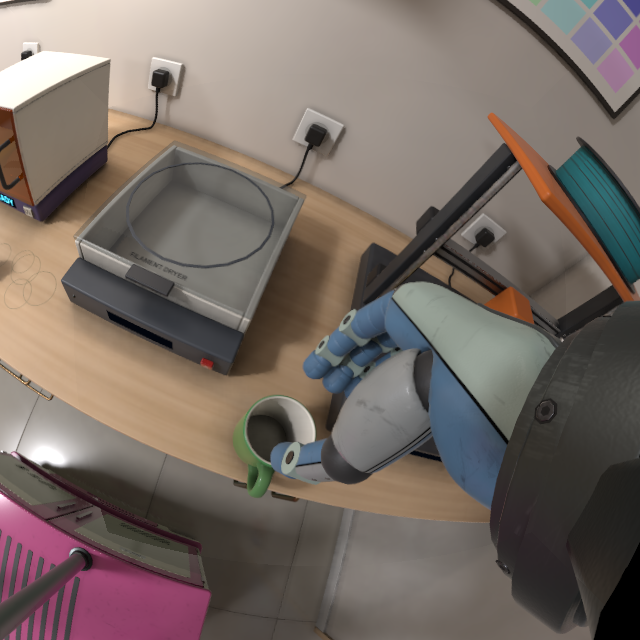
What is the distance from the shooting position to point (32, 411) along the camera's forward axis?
84.1cm

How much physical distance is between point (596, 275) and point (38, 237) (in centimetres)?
117.9

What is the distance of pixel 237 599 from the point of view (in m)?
0.84

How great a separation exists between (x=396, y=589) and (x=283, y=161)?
48.89 inches

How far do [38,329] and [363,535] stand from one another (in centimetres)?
120.6

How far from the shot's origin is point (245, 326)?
1.224 ft

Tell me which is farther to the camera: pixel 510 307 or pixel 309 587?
pixel 309 587

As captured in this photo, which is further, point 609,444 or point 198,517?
point 198,517

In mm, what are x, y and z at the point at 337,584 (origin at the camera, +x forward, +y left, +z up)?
(949, -71, -1067)

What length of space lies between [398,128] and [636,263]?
1.597 feet

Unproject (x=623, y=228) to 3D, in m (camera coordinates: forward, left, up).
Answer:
(0.202, -0.308, 0.093)

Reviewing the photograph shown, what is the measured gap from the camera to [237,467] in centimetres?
35.8

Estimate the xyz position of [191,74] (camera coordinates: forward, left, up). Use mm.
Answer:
(487, 275, 525)

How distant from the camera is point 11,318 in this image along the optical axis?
11.65 inches

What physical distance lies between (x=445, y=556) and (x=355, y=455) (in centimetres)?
88.4

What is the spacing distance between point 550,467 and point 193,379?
413 millimetres

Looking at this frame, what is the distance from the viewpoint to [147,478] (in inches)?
37.63

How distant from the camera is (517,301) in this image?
1.215 ft

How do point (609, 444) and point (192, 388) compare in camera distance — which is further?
point (192, 388)

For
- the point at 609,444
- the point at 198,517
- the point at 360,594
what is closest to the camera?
the point at 609,444

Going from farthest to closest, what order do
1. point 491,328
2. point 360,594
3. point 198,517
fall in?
point 198,517, point 360,594, point 491,328

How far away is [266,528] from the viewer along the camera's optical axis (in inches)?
41.11

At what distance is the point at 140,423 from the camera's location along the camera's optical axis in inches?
13.06
